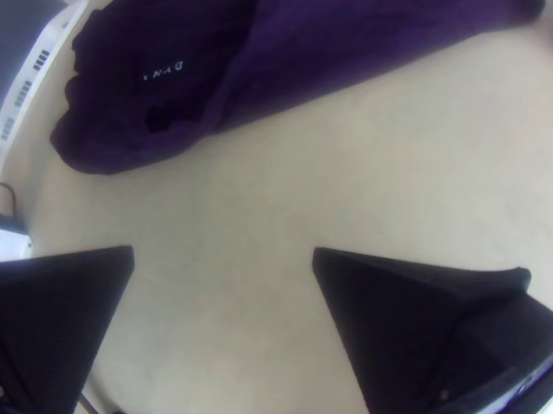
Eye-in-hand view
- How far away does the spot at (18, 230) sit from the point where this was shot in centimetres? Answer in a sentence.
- The depth is 31.6 cm.
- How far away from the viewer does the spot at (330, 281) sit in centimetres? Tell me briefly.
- 10.0 cm, roughly.
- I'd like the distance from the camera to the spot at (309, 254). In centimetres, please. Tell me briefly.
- Looks like 20.0 cm.
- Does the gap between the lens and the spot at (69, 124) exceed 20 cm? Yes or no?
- yes
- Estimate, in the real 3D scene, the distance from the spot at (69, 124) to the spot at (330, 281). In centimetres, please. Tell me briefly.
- Roughly 38.0 cm in a straight line.
